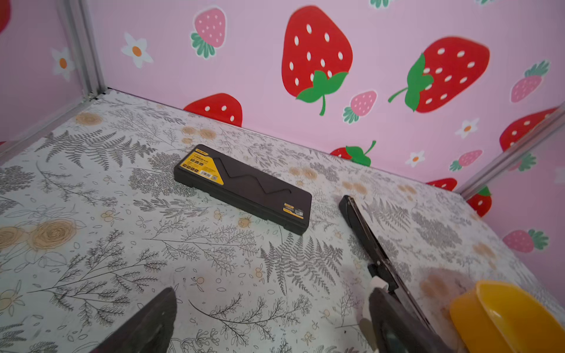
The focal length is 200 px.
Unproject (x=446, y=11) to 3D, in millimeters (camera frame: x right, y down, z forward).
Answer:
(366, -344, 419)

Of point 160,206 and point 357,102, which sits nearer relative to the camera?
point 160,206

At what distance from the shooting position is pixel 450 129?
1.941ft

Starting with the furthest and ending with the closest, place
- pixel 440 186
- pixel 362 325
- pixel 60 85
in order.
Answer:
pixel 440 186
pixel 60 85
pixel 362 325

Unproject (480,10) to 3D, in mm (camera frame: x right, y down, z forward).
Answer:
(437, -346, 419)

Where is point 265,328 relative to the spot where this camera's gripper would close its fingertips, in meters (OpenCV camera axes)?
(-0.010, 0.112, 0.146)

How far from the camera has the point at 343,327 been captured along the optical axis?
0.888 feet

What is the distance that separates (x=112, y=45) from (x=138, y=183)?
0.341 metres

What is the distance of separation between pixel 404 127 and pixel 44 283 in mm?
776

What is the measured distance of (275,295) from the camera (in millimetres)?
269

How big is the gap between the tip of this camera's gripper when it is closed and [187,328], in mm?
182

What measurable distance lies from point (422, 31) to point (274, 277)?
0.575 metres

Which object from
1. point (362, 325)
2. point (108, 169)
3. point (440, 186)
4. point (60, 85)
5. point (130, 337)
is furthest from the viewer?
point (440, 186)

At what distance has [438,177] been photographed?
0.713 m

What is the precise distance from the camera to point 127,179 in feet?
1.038

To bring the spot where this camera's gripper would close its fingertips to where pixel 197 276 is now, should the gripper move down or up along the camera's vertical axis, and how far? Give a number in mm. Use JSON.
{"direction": "down", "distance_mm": 59}

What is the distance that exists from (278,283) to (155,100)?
51.9 cm

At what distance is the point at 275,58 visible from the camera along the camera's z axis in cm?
46.5

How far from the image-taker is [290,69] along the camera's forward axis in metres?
0.482

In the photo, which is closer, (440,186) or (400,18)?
(400,18)

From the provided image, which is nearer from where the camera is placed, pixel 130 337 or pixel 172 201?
pixel 130 337

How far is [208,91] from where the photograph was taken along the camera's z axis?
0.507m

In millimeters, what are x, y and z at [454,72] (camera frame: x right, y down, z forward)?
(450, -263, 494)

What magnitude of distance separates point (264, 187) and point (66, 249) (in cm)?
27.1

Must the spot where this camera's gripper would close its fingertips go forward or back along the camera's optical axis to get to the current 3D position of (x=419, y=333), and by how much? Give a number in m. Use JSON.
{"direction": "back", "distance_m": 0.030}

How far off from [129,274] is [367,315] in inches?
12.63

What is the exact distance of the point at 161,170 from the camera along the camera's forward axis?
349mm
